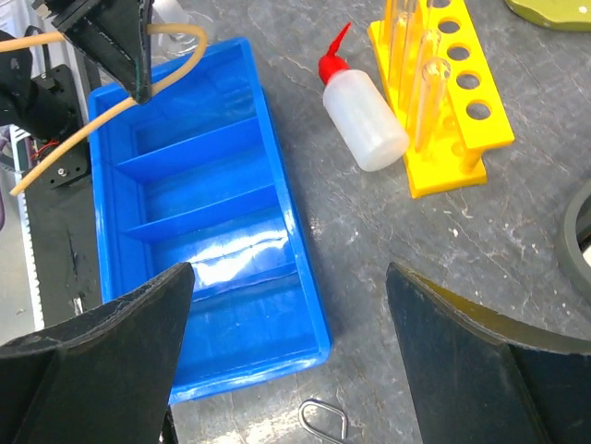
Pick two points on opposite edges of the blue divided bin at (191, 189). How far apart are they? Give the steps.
Physical size ~ 19.7 cm
Edges: (99, 251), (291, 198)
Size in the image = sqrt((291 - 99)**2 + (251 - 198)**2) = 199 px
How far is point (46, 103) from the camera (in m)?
0.464
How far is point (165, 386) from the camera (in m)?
0.116
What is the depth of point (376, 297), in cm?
37.6
